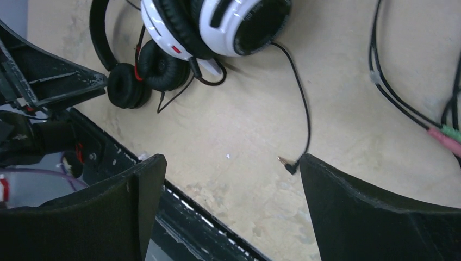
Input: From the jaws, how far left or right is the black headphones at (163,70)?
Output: 3.6 inches to the left
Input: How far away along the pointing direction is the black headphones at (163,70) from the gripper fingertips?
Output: 7.0 inches
